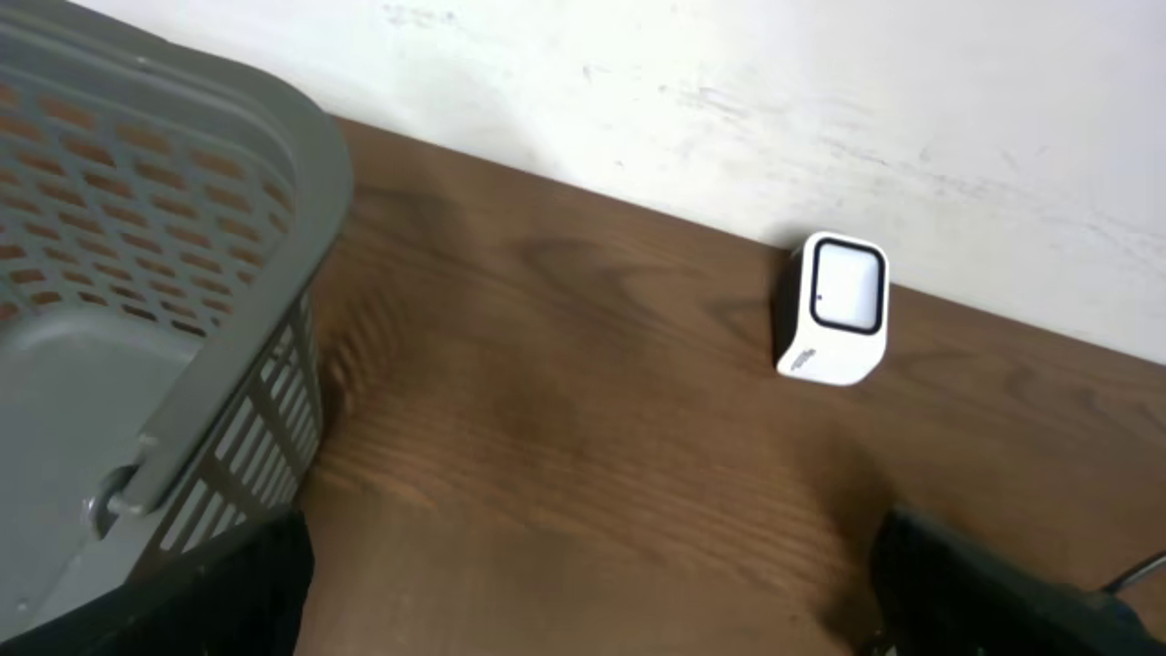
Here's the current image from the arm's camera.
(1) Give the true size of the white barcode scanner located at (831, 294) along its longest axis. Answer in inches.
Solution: 5.5 in
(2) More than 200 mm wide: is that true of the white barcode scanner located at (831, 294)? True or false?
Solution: false
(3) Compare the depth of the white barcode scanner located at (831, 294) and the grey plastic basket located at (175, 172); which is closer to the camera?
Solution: the grey plastic basket
